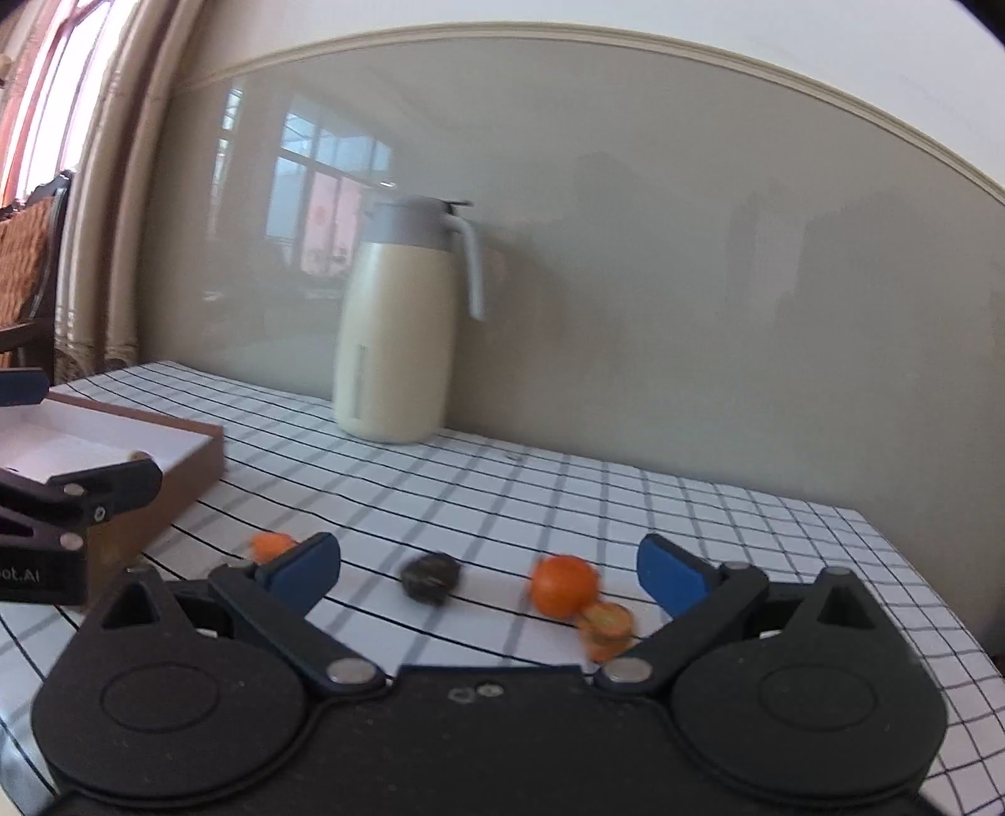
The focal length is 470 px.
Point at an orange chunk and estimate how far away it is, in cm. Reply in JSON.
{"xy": [604, 626], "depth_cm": 23.5}
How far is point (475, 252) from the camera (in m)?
0.455
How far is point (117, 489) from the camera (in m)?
0.122
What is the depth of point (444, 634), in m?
0.243
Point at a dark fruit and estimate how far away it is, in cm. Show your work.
Pixel: (430, 576)
Endpoints: (399, 570), (459, 584)
Size in the image = sqrt((459 - 399)^2 + (584 - 570)^2) = 62 px
Physical size ≈ 3.6 cm
Depth = focal length * physical size / size in the image = 470 * 3.6 / 62 = 27.3 cm
